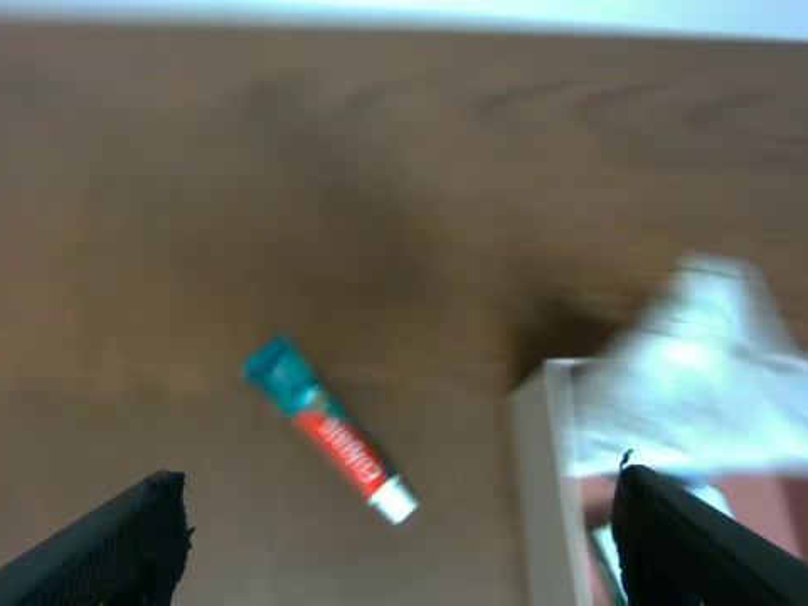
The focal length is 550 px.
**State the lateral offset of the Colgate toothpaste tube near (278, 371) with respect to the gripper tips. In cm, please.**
7.4 cm to the left

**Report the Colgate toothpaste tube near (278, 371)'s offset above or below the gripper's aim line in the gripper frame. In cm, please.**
12.8 cm down

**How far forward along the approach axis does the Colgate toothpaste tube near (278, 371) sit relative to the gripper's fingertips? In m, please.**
about 0.236 m

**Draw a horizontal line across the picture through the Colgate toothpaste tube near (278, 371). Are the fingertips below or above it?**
below

